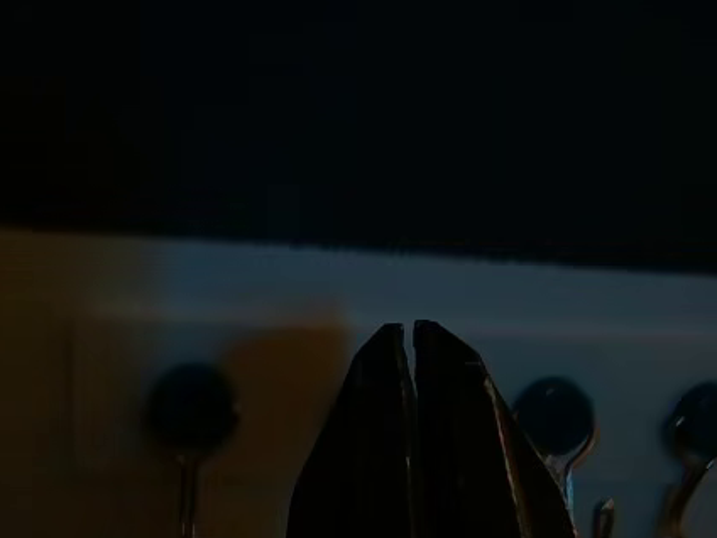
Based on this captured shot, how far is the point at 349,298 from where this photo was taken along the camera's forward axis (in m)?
0.140

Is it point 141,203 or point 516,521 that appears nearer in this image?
point 516,521

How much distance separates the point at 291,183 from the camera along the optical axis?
145 millimetres

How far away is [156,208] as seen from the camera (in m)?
0.136

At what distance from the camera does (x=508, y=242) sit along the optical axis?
0.507ft

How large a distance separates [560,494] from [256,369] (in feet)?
0.243

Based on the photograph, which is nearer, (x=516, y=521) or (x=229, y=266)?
(x=516, y=521)

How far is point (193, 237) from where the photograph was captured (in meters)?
0.135

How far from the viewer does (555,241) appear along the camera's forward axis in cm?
15.7

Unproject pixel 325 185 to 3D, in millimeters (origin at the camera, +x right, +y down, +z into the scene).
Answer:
(-7, -18, 147)

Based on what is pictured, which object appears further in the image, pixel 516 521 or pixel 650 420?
pixel 650 420

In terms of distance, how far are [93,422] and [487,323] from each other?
83 millimetres

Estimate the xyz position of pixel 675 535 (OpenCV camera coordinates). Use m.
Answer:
(0.075, 0.063, 0.160)

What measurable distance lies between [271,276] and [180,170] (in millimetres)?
30

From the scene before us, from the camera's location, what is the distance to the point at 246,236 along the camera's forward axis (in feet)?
0.451

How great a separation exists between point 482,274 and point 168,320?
67mm

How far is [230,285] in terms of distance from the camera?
13.5cm

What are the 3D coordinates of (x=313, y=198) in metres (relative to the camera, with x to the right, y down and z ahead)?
(-0.010, -0.015, 0.145)

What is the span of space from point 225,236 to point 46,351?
0.040 m

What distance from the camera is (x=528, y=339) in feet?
0.487

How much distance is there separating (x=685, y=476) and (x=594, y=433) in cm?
2.8
